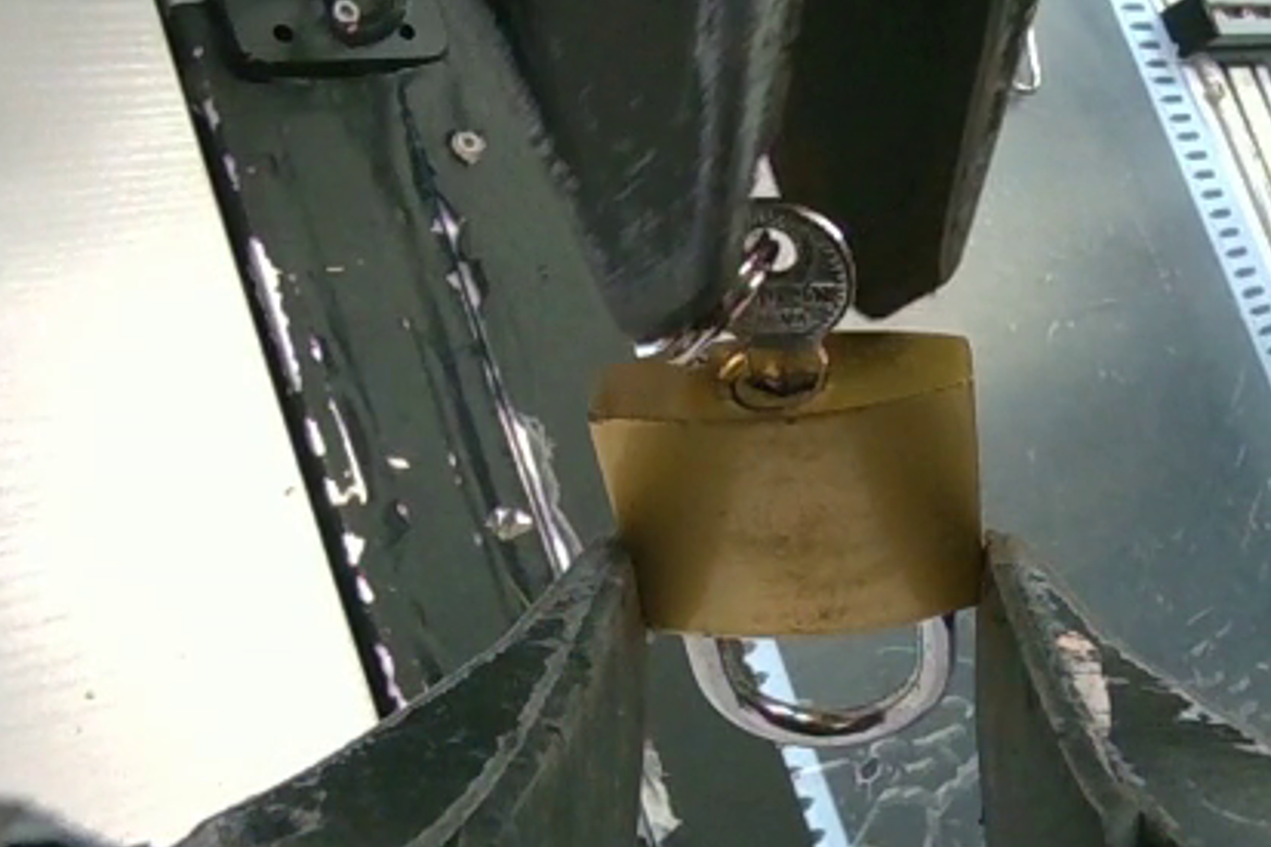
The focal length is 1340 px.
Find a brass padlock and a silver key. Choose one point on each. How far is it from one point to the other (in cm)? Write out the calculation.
Brass padlock: at (792, 522), depth ≈ 12.7 cm
Silver key: at (786, 278), depth ≈ 12.0 cm
Offset across the image ≈ 2.3 cm
Depth offset = 12.7 - 12.0 = 0.7 cm
Straight-line distance = √(offset across the image² + depth offset²) = √(2.3² + 0.7²) = 2.4 cm
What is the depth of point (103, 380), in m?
0.352
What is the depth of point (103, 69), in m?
0.378
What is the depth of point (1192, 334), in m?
0.646
